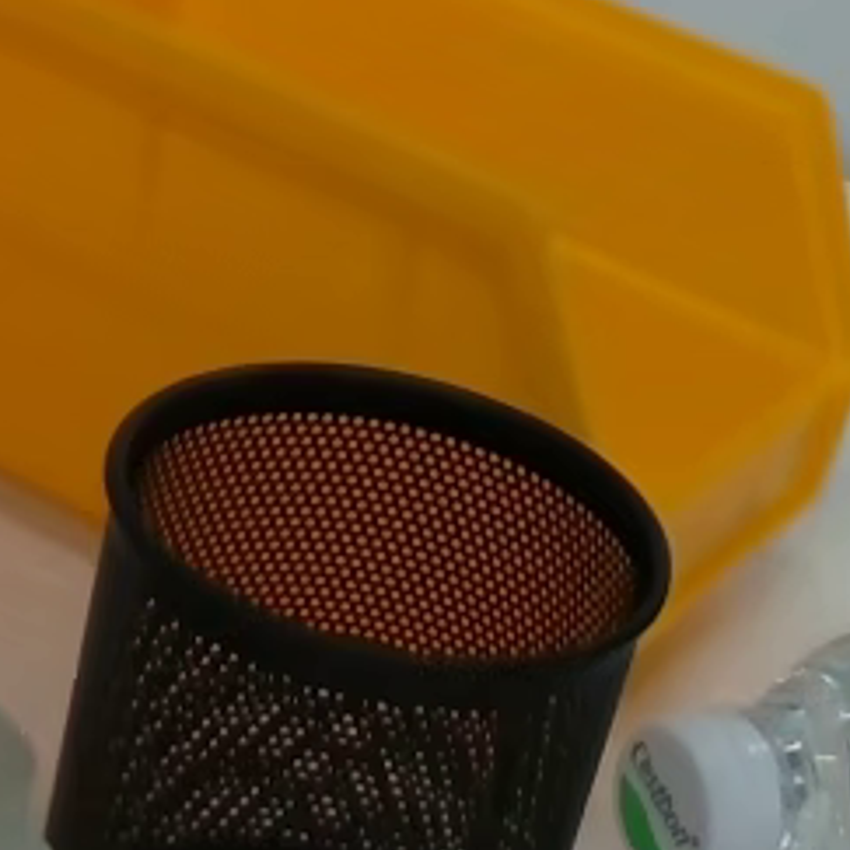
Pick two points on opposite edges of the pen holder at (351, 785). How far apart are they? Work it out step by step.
Actual size ≈ 7.6 cm
Opposite edges: (61, 755), (576, 838)
Apparent size = √((576 - 61)² + (838 - 755)²) = 522 px
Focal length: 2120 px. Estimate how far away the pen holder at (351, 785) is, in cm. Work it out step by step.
Distance = focal length × actual size / apparent size = 2120 × 7.6 / 522 = 30.9 cm
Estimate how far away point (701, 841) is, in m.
0.381
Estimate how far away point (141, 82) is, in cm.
41.6
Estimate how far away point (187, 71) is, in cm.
41.0
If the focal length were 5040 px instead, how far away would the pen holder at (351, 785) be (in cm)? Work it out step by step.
Distance = focal length × actual size / apparent size = 5040 × 7.6 / 522 = 73.4 cm
